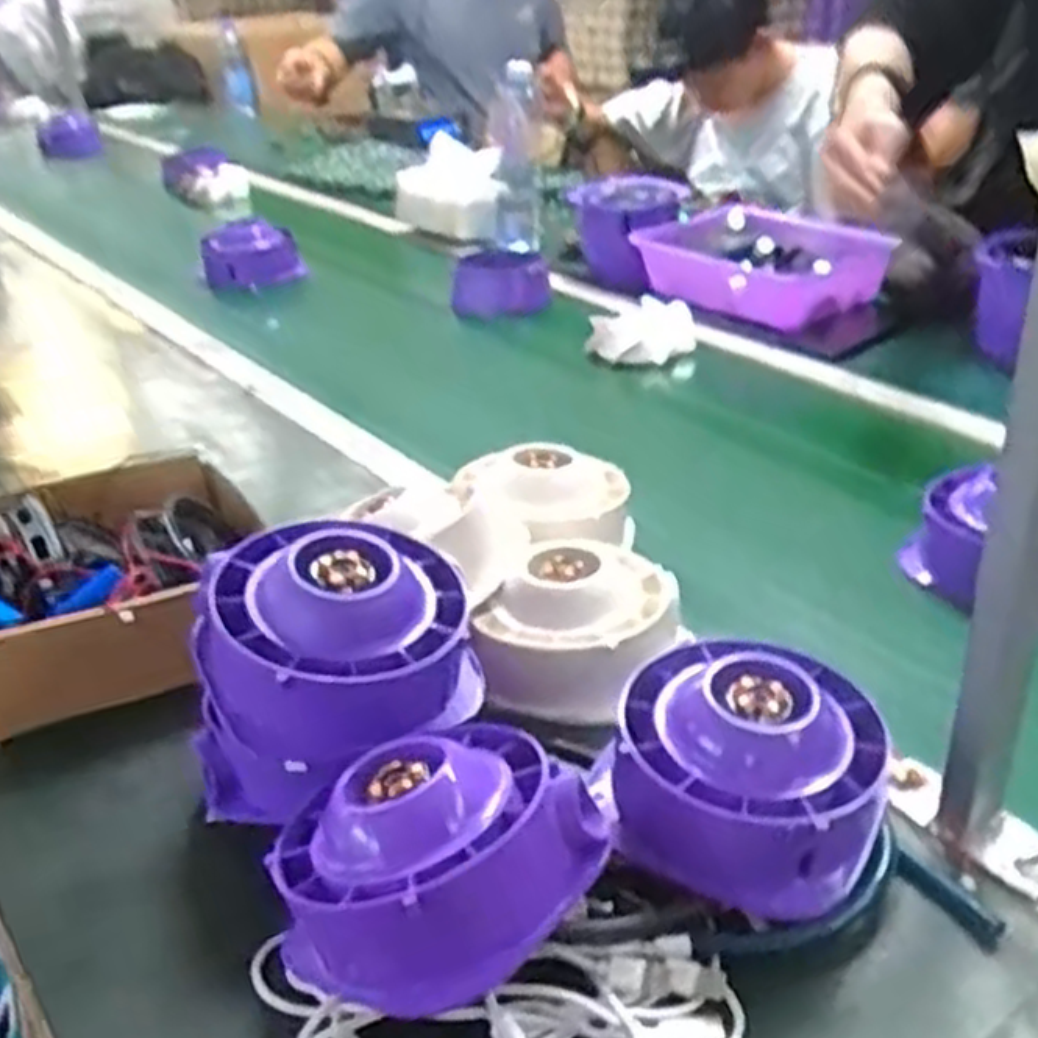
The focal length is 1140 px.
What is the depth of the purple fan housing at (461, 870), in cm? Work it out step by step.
Edge pixels: (303, 985), (541, 747)
Real span ≈ 15.2 cm
Span in pixels = √((541 - 303)² + (985 - 747)²) = 337 px
Depth = focal length · real span / span in pixels = 1140 · 15.2 / 337 = 51.4 cm
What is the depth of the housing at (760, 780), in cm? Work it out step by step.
Edge pixels: (594, 772), (888, 772)
Real span ≈ 14.4 cm
Span in pixels = 888 - 594 = 294 px
Depth = focal length · real span / span in pixels = 1140 · 14.4 / 294 = 55.8 cm
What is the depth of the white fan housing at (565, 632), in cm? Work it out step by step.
Edge pixels: (471, 632), (683, 632)
Real span ≈ 13.4 cm
Span in pixels = 683 - 471 = 212 px
Depth = focal length · real span / span in pixels = 1140 · 13.4 / 212 = 72.1 cm
